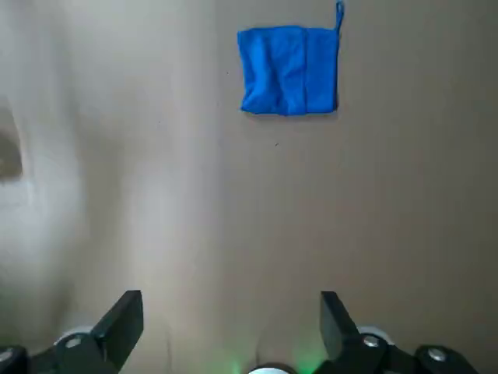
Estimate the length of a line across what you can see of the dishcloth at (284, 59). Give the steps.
Real size ≈ 17.0 cm
Opposite edges: (241, 62), (337, 56)
Size in pixels = √((337 − 241)² + (62 − 56)²) = 96 px
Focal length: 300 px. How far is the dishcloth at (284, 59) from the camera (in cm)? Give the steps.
Depth = focal length × real size / size in pixels = 300 × 17.0 / 96 = 53.1 cm
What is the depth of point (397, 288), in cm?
63.8
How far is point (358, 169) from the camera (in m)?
0.579
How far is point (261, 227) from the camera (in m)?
0.612
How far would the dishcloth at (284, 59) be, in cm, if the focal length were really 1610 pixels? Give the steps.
Depth = focal length × real size / size in pixels = 1610 × 17.0 / 96 = 285.1 cm
